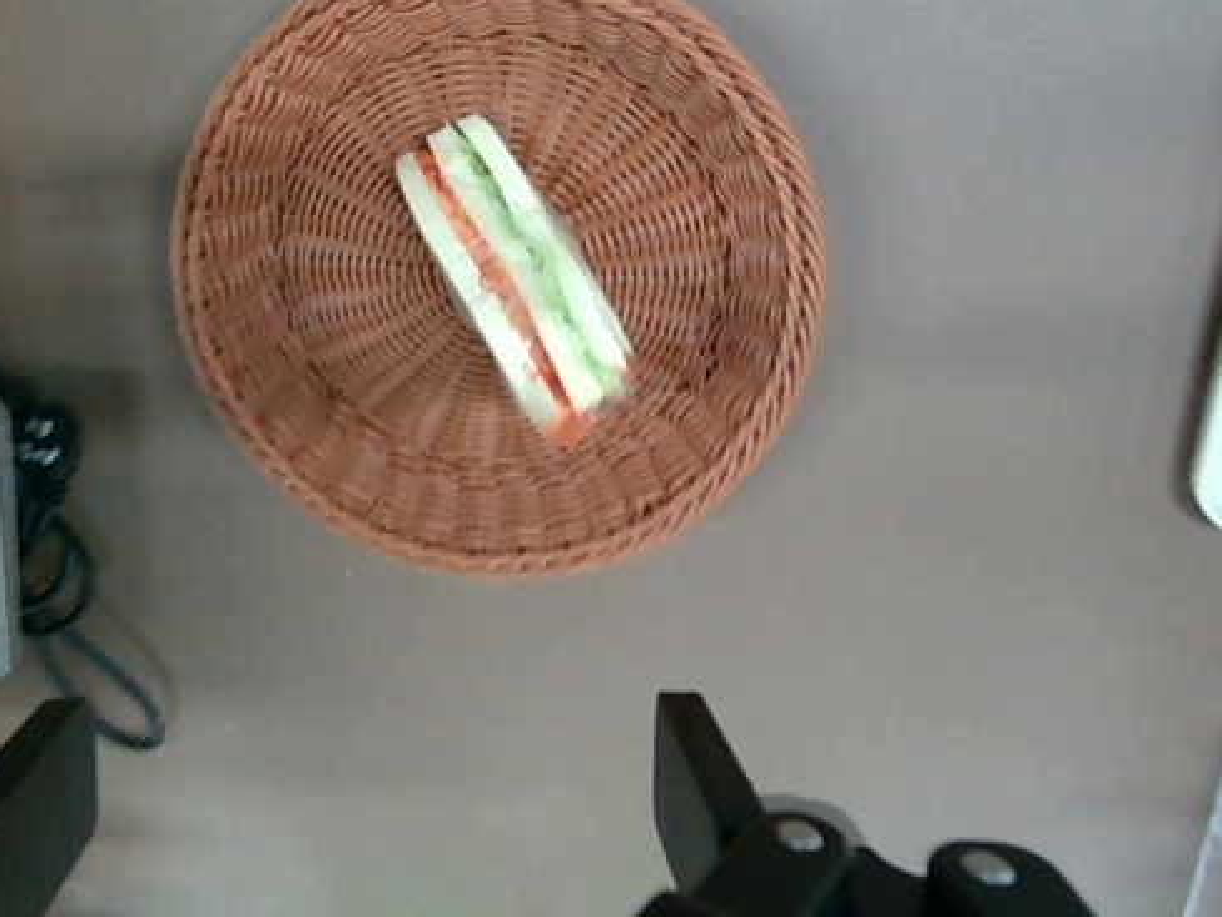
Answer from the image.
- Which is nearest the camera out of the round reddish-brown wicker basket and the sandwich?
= sandwich
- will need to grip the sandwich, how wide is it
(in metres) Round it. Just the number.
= 0.05
